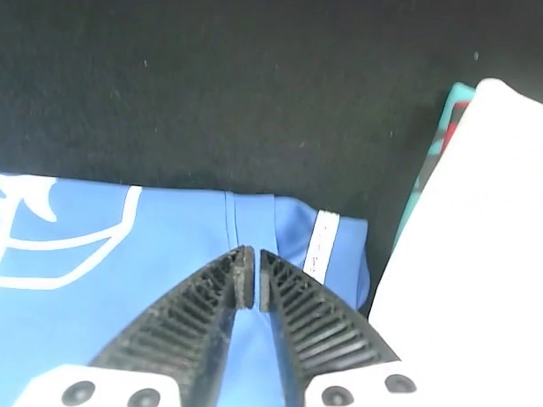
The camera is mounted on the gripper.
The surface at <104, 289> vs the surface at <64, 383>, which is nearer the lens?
The surface at <64, 383>.
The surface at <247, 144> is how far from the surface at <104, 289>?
10cm.
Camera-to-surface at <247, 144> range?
21cm.
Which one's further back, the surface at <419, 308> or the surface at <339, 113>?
The surface at <339, 113>.
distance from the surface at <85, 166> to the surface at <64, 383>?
16cm.
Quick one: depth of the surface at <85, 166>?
21cm.
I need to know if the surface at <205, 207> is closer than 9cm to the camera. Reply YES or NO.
NO.
